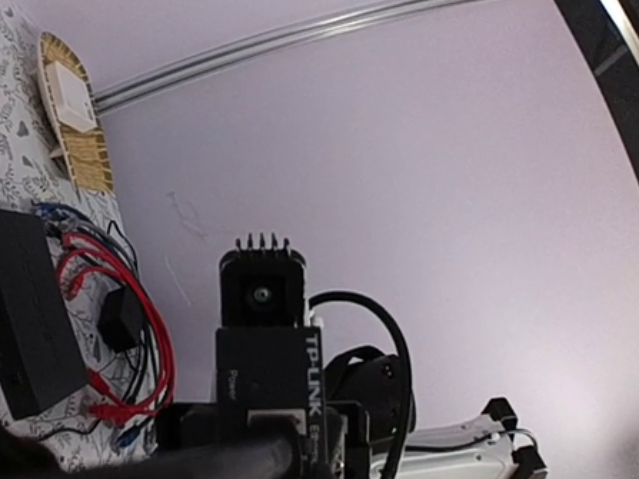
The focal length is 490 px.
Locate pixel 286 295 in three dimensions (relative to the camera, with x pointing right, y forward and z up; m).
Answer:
(-0.014, 0.200, -0.023)

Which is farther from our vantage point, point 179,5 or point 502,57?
point 502,57

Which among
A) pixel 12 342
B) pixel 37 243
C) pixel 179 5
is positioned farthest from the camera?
pixel 179 5

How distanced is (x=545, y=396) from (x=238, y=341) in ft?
2.681

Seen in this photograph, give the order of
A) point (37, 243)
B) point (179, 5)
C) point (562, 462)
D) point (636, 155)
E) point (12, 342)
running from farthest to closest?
point (636, 155) > point (562, 462) > point (179, 5) > point (37, 243) > point (12, 342)

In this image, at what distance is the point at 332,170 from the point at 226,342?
2.330 feet

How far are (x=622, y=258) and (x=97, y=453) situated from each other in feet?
2.946

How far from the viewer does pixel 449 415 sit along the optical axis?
757mm

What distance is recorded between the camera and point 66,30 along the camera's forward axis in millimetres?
592

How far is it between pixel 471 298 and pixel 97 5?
731 millimetres

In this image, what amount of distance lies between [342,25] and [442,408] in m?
0.687

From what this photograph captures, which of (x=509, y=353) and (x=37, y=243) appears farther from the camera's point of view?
(x=509, y=353)

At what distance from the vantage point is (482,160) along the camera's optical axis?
82.2cm

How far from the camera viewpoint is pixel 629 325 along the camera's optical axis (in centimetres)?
78.7

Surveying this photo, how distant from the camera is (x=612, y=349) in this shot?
781mm

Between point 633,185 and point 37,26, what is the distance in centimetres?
106.3

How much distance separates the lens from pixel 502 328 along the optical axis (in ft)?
2.566

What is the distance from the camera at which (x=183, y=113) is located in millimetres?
808

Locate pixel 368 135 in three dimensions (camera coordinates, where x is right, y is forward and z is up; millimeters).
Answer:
(84, 817, 177)

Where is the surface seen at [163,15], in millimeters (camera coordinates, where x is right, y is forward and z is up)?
(-230, 656, 340)

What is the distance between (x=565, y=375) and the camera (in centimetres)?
77.3

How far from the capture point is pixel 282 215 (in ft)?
2.592

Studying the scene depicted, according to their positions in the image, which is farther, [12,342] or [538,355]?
[538,355]
